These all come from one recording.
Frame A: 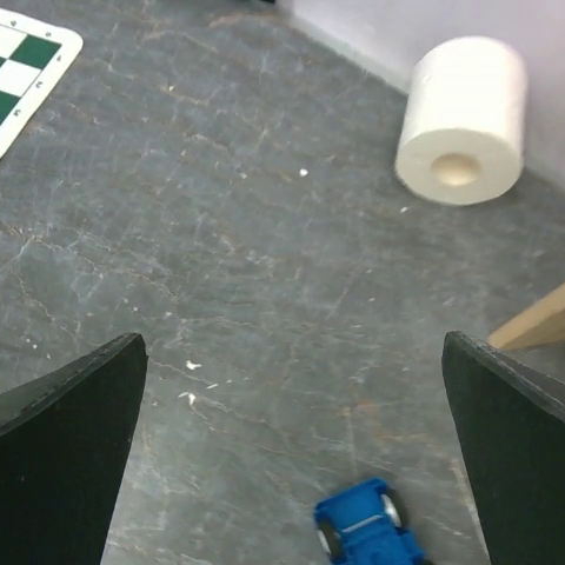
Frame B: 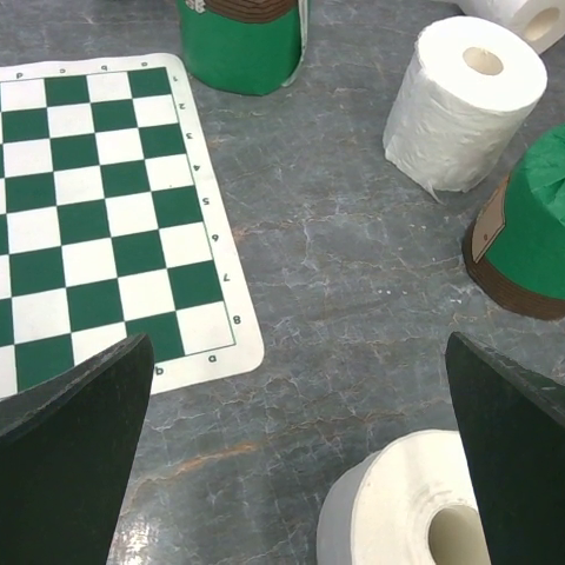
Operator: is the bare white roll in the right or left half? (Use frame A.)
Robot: Right
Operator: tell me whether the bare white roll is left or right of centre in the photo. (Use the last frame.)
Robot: Right
